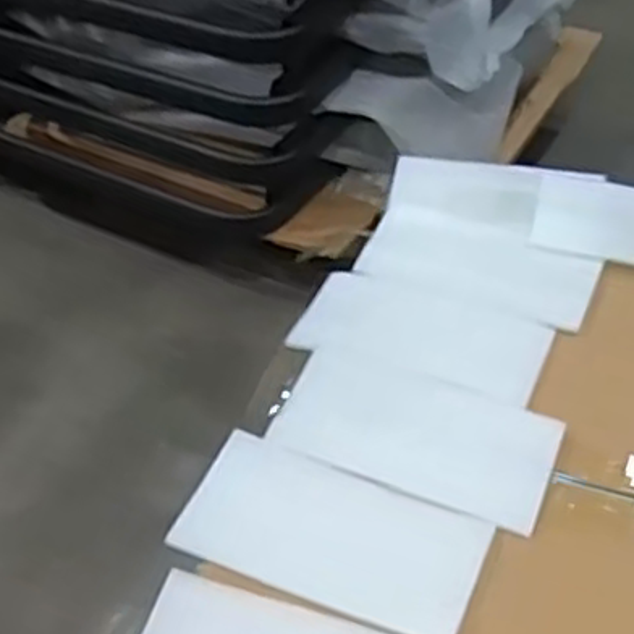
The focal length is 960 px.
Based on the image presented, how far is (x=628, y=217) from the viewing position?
676 mm

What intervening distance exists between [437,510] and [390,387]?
88 mm

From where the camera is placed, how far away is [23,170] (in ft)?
5.782

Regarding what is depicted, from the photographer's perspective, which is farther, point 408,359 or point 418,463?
point 408,359

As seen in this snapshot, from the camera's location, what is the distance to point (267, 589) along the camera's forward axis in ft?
1.466

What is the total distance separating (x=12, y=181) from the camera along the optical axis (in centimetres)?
177.9

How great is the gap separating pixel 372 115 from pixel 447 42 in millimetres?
137

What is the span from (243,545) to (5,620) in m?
0.723

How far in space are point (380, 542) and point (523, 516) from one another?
0.242ft

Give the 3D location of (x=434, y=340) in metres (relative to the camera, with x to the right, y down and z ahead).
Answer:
(0.070, 0.015, 0.588)

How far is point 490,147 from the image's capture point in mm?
1469

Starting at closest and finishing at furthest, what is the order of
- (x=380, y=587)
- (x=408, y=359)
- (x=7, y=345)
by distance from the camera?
(x=380, y=587), (x=408, y=359), (x=7, y=345)

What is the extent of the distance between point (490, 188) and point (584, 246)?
0.273 ft

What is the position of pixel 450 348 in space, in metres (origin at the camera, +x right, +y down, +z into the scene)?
(0.079, 0.020, 0.583)

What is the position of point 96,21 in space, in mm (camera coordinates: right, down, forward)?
(-363, -480, 1604)

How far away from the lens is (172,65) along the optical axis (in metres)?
1.571

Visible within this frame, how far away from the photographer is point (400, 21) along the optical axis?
135.6cm

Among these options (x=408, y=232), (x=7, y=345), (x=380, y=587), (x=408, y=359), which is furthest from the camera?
(x=7, y=345)

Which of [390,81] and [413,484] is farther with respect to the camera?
[390,81]

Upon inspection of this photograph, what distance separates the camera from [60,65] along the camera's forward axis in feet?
5.476

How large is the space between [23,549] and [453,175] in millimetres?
715

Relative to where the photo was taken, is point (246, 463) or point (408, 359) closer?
point (246, 463)

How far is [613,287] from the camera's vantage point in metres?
0.634
